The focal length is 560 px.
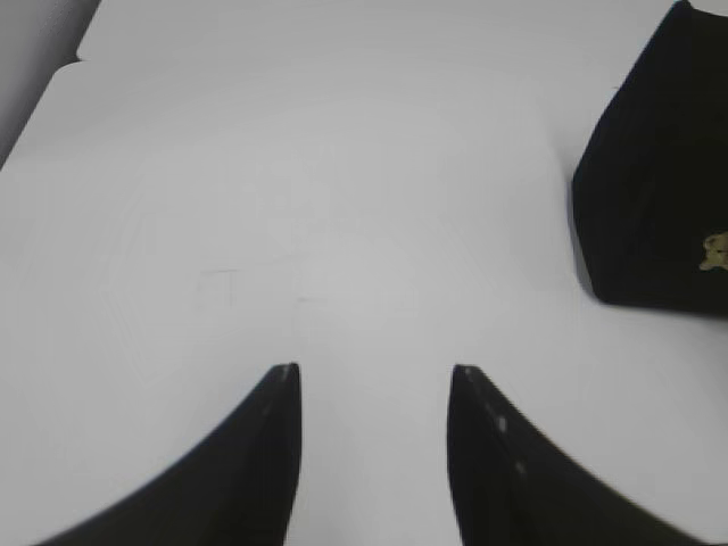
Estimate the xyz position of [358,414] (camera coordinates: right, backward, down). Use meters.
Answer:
(-0.004, -0.295, 0.083)

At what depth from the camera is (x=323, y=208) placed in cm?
40.3

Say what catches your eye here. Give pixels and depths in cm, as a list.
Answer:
- bag (661, 172): 29.1 cm

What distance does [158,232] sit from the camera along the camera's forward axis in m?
0.388

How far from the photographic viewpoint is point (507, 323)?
334 mm

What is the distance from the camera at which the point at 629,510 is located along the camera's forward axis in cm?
7.0

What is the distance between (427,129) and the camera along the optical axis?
1.524 ft

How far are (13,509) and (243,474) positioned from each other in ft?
0.848

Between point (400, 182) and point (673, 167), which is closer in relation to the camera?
point (673, 167)

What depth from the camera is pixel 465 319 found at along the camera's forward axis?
13.25 inches

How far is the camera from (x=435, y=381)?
31.1 centimetres

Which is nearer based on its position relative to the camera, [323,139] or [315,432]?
[315,432]

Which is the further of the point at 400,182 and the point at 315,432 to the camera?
the point at 400,182

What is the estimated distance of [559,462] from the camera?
8.2 centimetres

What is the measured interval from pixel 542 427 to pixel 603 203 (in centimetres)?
14.6

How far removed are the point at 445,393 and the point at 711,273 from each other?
0.166 metres

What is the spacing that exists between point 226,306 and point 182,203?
105 mm

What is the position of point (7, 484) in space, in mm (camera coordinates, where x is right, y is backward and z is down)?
(-176, -274, 111)
